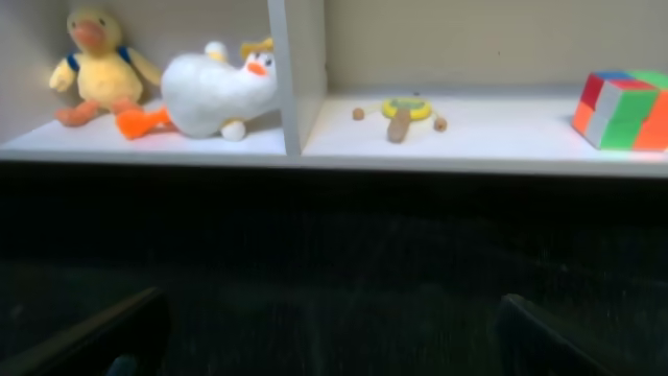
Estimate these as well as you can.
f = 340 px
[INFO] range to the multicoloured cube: 267 millimeters
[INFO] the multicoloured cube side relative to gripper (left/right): right
